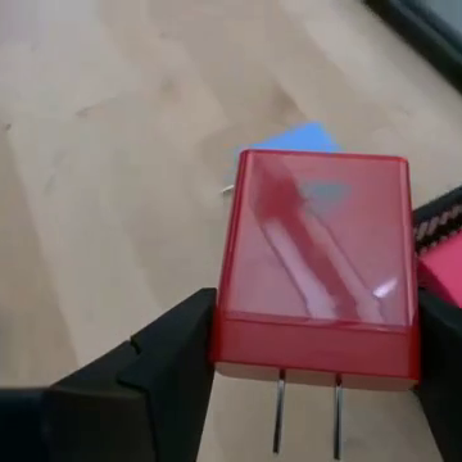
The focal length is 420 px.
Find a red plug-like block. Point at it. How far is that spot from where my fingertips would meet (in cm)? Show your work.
Where the fingertips would meet: at (307, 304), depth ~ 10.9 cm
Red plug-like block: at (317, 313), depth ~ 9.0 cm
Ahead = object depth - fingertip depth = 9.0 - 10.9 = -1.9 cm
Right of the fingertips ~ 0.0 cm
Down from the fingertips ~ -0.1 cm
Straight-line distance = sqrt(ahead**2 + right**2 + down**2) = sqrt((-1.9)**2 + 0.0**2 + (-0.1)**2) = 1.9 cm
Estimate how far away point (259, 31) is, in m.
0.332
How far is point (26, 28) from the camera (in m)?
0.330
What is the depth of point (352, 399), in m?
0.200
